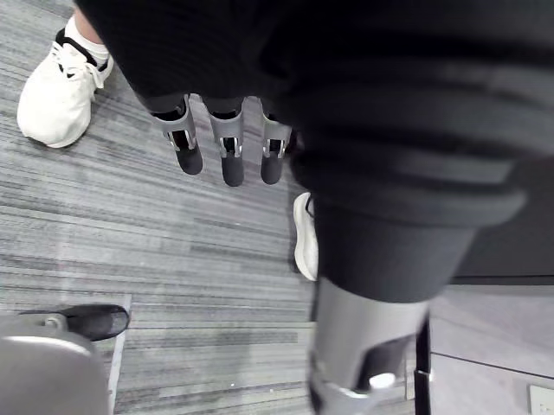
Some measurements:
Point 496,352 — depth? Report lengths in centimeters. 80.6 centimeters.
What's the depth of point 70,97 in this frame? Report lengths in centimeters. 50.8 centimeters.
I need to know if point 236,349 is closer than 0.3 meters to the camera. Nope.
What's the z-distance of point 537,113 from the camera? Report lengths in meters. 0.044 meters.
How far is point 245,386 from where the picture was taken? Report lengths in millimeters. 665 millimeters.
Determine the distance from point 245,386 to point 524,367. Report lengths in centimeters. 80.0 centimeters.
